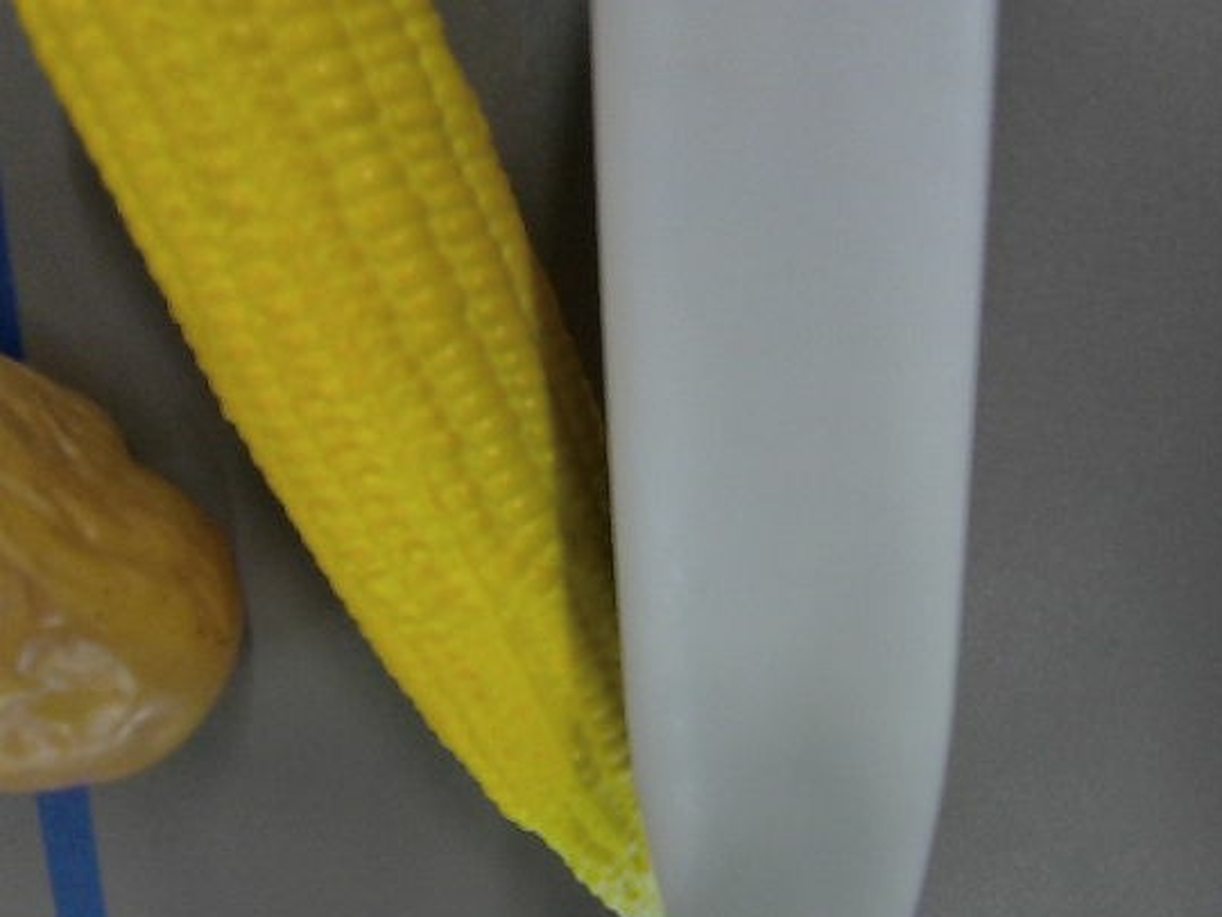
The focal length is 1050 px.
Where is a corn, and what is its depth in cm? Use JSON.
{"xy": [293, 152], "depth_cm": 12.8}
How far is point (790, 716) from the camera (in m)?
0.124
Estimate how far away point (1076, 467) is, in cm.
18.2
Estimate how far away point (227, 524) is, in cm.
18.4
